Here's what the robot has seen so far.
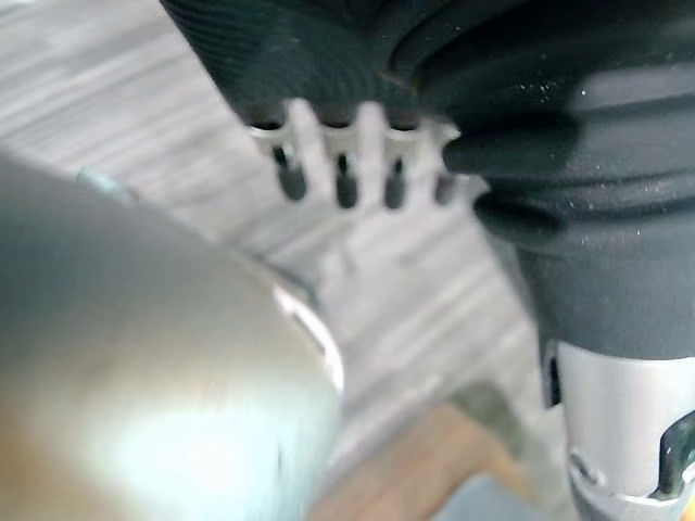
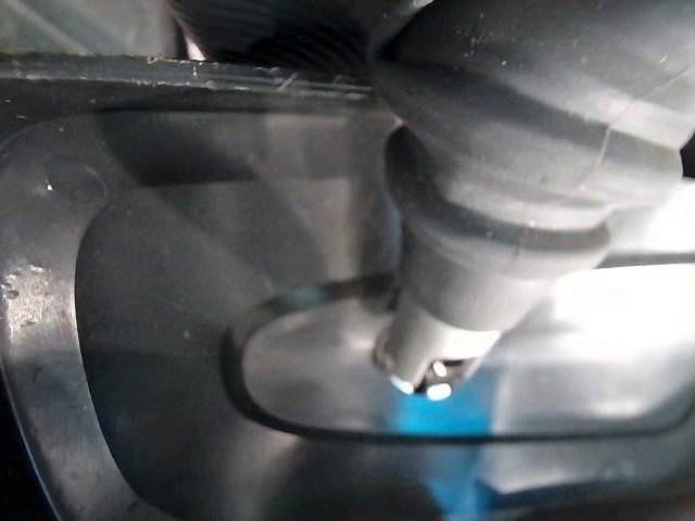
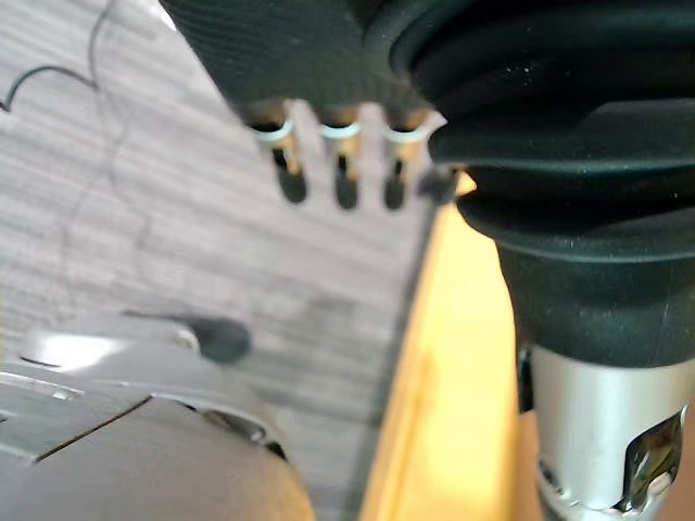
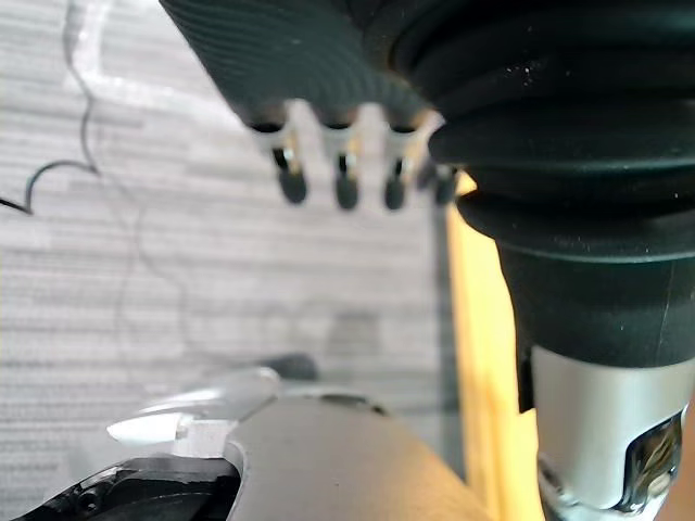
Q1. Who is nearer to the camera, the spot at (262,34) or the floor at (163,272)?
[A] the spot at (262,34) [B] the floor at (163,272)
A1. [A] the spot at (262,34)

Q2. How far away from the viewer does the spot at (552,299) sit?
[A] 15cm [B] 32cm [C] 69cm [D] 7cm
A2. [D] 7cm

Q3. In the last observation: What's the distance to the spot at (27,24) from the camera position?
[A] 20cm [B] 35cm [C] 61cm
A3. [C] 61cm

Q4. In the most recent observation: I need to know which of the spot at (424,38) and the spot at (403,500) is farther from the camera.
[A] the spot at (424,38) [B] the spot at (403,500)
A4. [B] the spot at (403,500)

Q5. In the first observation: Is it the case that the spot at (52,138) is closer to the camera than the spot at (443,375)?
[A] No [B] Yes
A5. [B] Yes

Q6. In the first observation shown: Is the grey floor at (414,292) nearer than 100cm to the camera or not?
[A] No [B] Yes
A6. [B] Yes

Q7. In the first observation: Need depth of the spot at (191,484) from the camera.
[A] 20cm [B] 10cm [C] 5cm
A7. [B] 10cm

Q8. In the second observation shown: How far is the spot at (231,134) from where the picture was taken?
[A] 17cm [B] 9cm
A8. [B] 9cm

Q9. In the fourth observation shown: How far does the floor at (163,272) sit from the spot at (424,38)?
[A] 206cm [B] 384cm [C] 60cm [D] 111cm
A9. [C] 60cm

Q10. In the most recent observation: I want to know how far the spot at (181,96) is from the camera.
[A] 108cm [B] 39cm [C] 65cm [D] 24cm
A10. [C] 65cm

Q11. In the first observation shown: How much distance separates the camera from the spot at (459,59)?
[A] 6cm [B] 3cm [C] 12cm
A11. [A] 6cm

